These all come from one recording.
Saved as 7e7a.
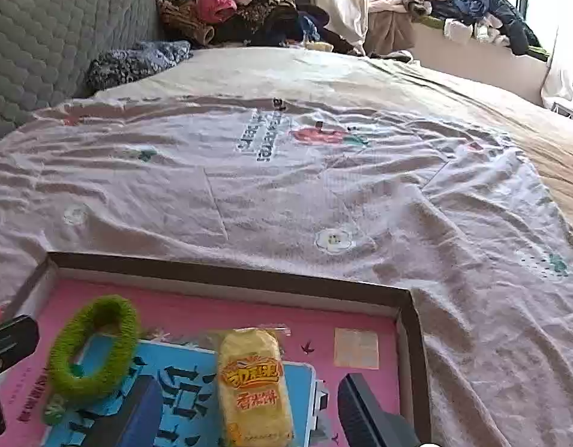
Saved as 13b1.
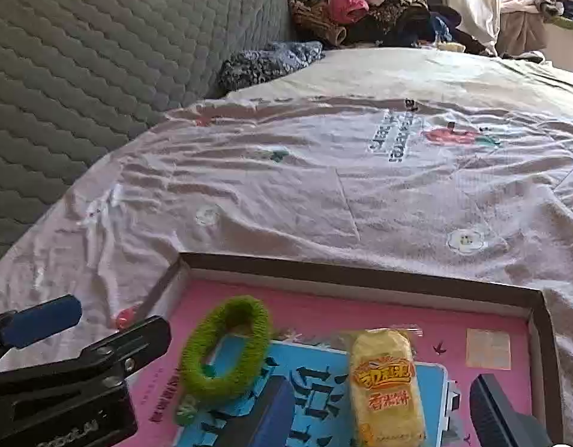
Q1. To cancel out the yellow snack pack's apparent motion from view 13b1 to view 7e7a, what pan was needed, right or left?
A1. Left.

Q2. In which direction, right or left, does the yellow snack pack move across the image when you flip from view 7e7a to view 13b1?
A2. Right.

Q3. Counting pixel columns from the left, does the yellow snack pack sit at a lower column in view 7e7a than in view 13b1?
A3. Yes.

